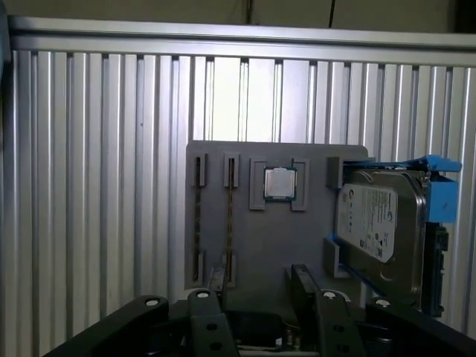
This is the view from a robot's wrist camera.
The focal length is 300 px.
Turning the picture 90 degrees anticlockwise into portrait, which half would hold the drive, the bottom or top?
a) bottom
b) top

b)

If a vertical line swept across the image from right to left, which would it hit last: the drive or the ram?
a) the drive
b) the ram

b)

